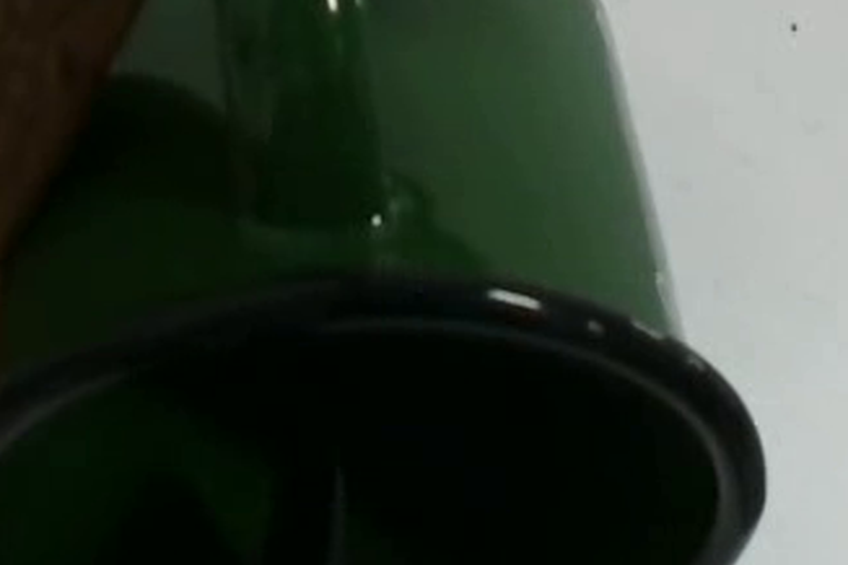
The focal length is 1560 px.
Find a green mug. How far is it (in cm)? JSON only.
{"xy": [346, 169], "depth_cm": 14.8}
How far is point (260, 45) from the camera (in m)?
0.14
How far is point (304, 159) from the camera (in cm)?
14.7
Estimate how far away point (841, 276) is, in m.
0.38
